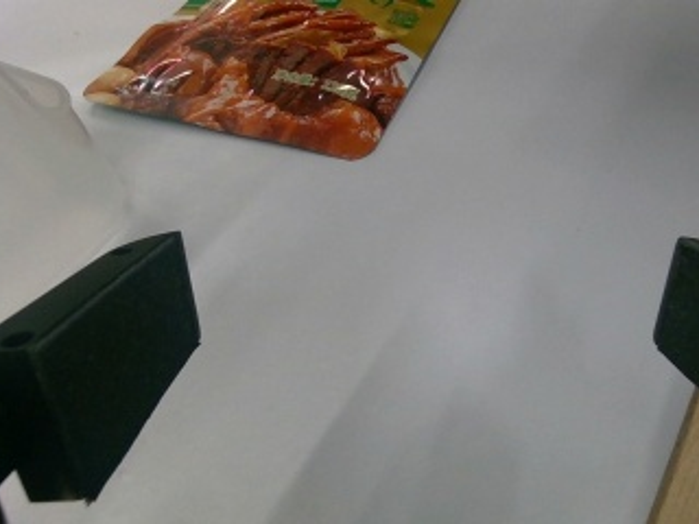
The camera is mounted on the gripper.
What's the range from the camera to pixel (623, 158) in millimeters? The depth is 178 millimetres.
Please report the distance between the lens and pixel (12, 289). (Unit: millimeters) Looks like 171 millimetres.
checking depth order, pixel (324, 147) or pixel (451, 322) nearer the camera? I'd say pixel (451, 322).
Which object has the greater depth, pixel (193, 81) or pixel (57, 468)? Pixel (193, 81) sits farther back.
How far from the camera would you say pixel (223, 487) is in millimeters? The depth is 136 millimetres.
